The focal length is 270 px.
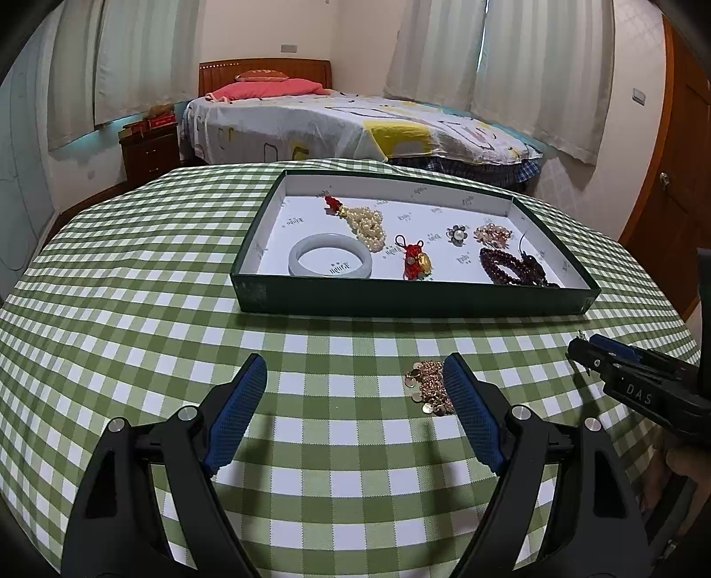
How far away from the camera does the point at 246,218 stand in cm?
27.8

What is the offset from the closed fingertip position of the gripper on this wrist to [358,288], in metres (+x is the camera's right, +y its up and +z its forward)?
(0.002, 0.034, 0.037)

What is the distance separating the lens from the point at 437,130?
0.627 meters

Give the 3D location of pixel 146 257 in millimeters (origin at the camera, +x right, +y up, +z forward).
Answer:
(-208, 29, 213)

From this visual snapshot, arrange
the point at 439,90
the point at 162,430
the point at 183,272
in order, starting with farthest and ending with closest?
the point at 439,90, the point at 183,272, the point at 162,430

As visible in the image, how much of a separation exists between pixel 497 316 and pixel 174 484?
224 mm

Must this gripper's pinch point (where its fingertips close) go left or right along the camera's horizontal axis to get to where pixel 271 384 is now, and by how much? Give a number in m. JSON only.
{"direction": "left", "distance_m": 0.047}

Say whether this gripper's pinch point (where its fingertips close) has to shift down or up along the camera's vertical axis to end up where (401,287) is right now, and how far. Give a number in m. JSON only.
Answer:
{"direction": "up", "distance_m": 0.035}

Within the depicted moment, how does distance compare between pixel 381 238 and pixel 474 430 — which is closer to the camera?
pixel 474 430

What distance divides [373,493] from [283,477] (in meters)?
0.043

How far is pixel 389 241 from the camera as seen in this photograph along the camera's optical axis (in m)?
0.263

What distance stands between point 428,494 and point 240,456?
3.73 inches

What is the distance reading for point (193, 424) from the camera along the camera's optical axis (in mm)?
64

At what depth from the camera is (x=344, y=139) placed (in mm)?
533

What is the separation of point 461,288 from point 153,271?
0.841ft

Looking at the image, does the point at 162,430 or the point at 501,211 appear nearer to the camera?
the point at 162,430

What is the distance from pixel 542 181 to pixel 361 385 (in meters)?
1.804

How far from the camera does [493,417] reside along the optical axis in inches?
2.82

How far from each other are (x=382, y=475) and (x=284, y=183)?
1.017 feet

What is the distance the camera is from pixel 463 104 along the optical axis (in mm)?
1439

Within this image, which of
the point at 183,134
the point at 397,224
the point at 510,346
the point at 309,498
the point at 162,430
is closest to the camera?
the point at 162,430

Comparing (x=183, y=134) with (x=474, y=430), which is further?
(x=183, y=134)

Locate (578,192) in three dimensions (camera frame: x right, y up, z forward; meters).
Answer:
(1.341, 0.568, 1.166)

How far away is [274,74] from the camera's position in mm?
1601

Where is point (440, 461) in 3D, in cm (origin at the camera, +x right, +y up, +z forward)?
(4.4, -9.0, 11.6)

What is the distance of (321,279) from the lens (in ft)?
0.525

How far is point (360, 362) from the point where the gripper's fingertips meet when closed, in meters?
0.032
